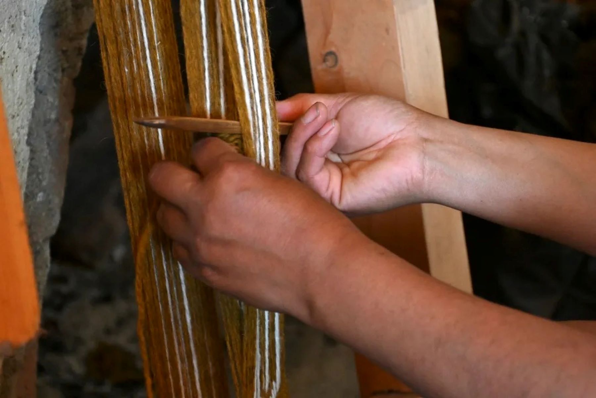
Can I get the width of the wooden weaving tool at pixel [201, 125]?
1.0cm
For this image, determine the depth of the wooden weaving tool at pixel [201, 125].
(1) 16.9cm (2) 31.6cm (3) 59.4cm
3
